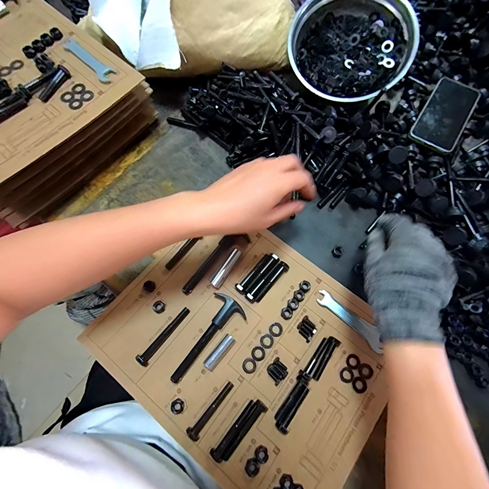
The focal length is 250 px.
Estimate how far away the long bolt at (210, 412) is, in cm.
31.9
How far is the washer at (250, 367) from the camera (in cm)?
34.3
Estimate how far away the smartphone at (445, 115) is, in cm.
45.2
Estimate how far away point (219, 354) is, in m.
0.337
